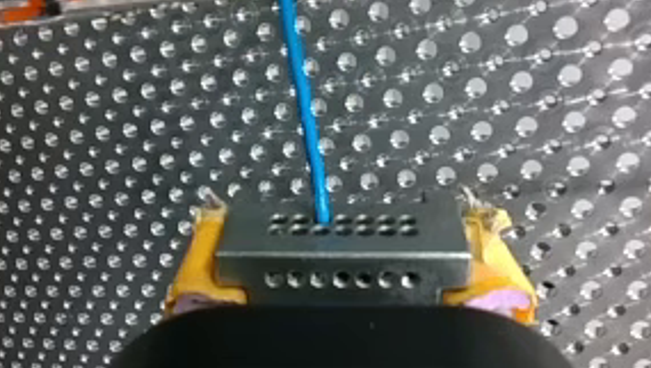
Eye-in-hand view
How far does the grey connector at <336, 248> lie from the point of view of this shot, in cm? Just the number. 11.7
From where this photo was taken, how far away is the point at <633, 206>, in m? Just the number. 0.298
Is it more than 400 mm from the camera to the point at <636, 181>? No
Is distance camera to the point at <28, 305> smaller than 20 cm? No
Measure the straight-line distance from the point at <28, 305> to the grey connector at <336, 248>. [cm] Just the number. 42.5
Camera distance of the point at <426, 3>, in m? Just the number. 0.307
